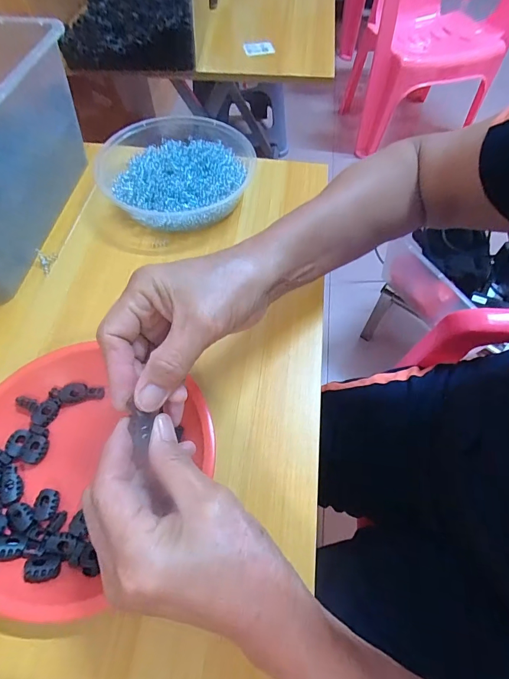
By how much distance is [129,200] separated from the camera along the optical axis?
420 mm

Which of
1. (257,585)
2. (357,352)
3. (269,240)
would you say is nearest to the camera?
(257,585)

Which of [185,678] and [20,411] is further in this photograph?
[20,411]

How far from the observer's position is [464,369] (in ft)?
1.46

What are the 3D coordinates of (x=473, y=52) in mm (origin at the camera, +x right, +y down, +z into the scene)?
(694, -909, 1137)

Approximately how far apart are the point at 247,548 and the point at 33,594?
0.16 m

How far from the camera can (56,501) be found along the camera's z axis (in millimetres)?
273

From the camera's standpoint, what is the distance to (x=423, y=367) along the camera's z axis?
509 mm

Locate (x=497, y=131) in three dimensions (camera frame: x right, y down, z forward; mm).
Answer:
(179, -153, 265)

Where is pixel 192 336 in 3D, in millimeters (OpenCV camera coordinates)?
(-36, -2, 209)

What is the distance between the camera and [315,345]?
0.35 metres

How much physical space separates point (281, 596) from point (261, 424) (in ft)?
0.48

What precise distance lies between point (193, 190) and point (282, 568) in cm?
39.0

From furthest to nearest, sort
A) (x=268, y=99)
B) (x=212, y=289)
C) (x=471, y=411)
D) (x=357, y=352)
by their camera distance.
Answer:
1. (x=268, y=99)
2. (x=357, y=352)
3. (x=471, y=411)
4. (x=212, y=289)

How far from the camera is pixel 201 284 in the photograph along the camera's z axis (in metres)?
0.22

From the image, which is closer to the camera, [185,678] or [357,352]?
[185,678]

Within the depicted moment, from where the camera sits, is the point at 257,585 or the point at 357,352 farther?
the point at 357,352

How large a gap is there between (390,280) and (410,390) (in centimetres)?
40.0

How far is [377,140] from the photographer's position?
133.8 cm

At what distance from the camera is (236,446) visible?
0.30 m

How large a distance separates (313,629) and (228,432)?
154mm

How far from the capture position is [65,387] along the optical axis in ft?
1.03

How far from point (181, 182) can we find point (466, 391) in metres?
0.41
